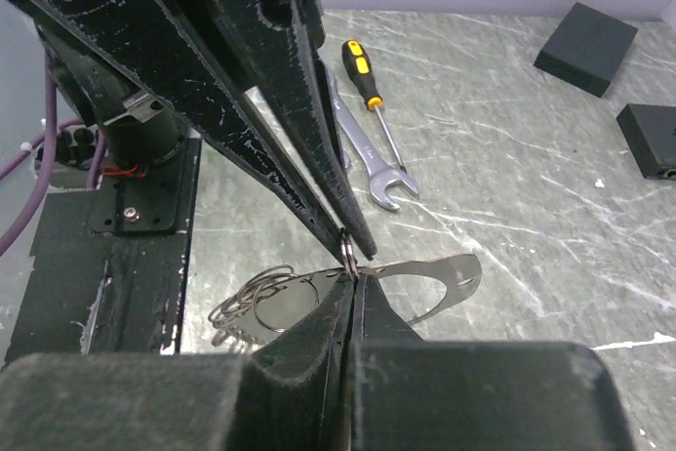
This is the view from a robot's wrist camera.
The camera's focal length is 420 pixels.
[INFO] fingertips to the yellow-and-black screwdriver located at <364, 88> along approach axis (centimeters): 36.3
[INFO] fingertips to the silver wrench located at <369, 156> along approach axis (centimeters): 26.8
